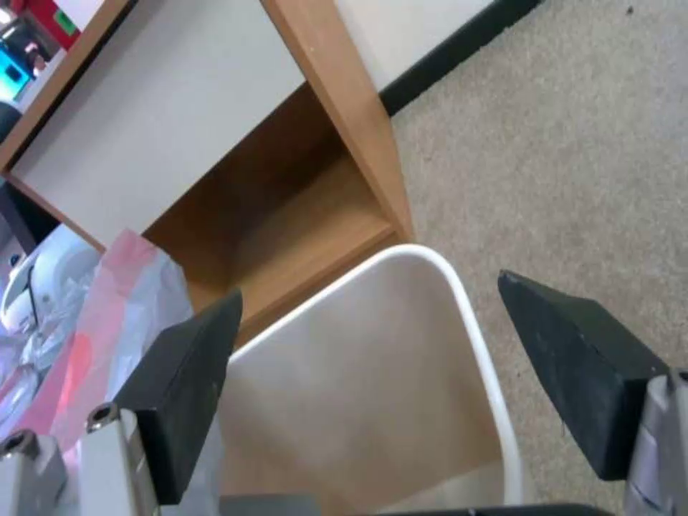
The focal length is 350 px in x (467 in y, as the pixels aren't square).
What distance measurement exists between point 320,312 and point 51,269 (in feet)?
4.349

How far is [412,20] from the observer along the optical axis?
0.706 meters

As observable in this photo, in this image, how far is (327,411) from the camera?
34.1 centimetres

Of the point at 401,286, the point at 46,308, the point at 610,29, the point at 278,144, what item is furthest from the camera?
the point at 46,308

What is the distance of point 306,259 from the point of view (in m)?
0.630

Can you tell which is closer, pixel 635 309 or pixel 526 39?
pixel 635 309

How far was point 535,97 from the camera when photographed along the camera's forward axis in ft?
1.916

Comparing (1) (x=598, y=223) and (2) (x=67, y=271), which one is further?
(2) (x=67, y=271)

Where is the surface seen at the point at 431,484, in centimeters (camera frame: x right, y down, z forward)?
(10.0, 19.5, 39.7)

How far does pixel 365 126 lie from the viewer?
55.6cm

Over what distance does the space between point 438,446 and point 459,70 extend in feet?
1.967

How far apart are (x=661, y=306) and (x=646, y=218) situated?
0.302 ft

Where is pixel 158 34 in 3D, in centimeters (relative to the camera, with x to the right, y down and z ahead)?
(-19.7, -17.9, 36.6)

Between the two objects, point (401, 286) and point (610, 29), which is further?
point (610, 29)

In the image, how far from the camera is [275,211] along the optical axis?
0.766 meters

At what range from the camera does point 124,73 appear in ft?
1.258

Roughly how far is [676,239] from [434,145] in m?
0.383

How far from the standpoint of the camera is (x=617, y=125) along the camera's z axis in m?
0.480

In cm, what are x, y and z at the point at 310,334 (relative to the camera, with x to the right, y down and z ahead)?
(-2.8, 4.7, 28.9)

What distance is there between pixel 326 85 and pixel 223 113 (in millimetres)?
130

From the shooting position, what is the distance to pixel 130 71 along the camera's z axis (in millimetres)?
382

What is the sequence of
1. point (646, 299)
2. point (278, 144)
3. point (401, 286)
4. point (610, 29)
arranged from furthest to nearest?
point (278, 144) > point (610, 29) > point (646, 299) > point (401, 286)

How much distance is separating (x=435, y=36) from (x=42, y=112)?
67.1 centimetres
